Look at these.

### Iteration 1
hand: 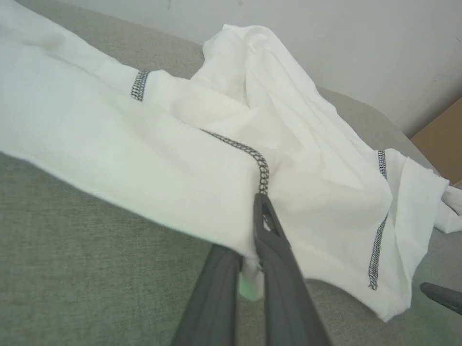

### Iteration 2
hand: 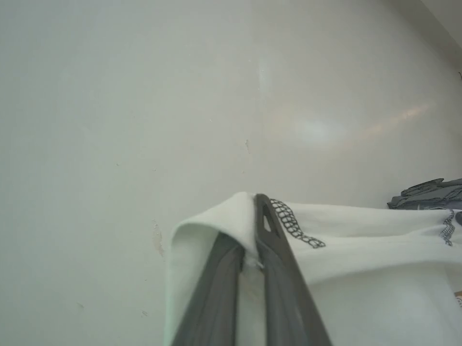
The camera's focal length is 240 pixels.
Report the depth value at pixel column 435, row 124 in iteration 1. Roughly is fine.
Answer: Around 33 in
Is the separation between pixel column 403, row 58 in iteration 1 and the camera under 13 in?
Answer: No
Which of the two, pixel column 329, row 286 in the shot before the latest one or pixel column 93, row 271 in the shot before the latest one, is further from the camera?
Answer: Pixel column 329, row 286 in the shot before the latest one
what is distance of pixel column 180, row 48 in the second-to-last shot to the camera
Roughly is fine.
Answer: Around 13 in
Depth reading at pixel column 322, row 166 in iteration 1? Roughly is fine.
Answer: Around 9 in
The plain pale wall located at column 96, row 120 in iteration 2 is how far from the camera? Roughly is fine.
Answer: Around 23 in
